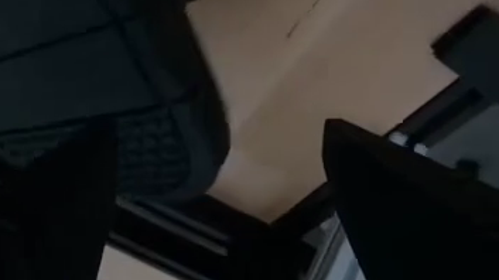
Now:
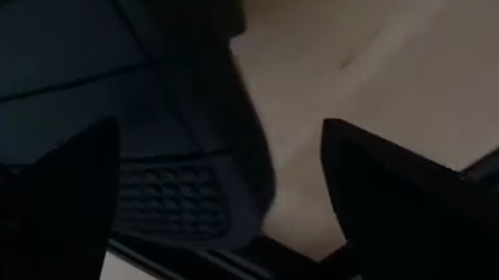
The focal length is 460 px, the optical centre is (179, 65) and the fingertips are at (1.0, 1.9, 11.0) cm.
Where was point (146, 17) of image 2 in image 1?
out of view
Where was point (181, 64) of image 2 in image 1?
[145, 22]
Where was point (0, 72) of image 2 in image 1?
out of view
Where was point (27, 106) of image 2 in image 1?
out of view
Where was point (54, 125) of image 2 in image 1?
[22, 91]
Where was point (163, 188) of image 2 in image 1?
[128, 143]
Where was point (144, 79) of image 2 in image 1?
[109, 36]
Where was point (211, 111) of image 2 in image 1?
[173, 65]
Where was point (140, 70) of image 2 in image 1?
[105, 28]
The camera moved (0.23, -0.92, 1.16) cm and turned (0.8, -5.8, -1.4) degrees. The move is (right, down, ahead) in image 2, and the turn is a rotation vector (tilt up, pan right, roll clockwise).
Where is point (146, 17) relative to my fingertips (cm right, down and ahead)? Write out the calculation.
Match in image 1: out of view, so can't triangulate
Estimated depth ≈ 10.0 cm
Right of the camera = (x - centre x) × depth / focal length = (146 - 179) × 10.0 / 460 = -0.7 cm
Down from the camera = (y - centre y) × depth / focal length = (17 - 65) × 10.0 / 460 = -1.0 cm
From the fingertips = (right, down, depth) - fingertips = (-0.7, -1.0, 10.0) - (1.0, 1.9, 11.0) = (-1.7, -2.9, -1.0) cm
Is that point where the fingertips would close? no
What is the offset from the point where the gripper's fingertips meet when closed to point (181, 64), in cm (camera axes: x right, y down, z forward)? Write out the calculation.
Match in image 1: (145, 22)
Lens distortion: small
Corrected for the turn = (145, 22) rotated by (-0.8, 5.8, 1.4) degrees = (193, 28)
Disparity in y = 28 - 64 = -36 px
Pixels from centre = 28 - 65 = -37 px
Depth = (focal length × move down - pixels from centre × move ahead) / disparity = (460 × (-0.92) - (-37) × 1.16) / (-36) = (-423.2 - (-42.92)) / (-36) = -380.28 / (-36) = 10.6 cm
Right of the camera = (x - centre x) × depth / focal length = (181 - 179) × 10.6 / 460 = 0.0 cm
Down from the camera = (y - centre y) × depth / focal length = (64 - 65) × 10.6 / 460 = 0.0 cm
From the fingertips = (right, down, depth) - fingertips = (0.0, 0.0, 10.6) - (1.0, 1.9, 11.0) = (-1.0, -1.9, -0.4) cm
Is that point where the fingertips would close? no
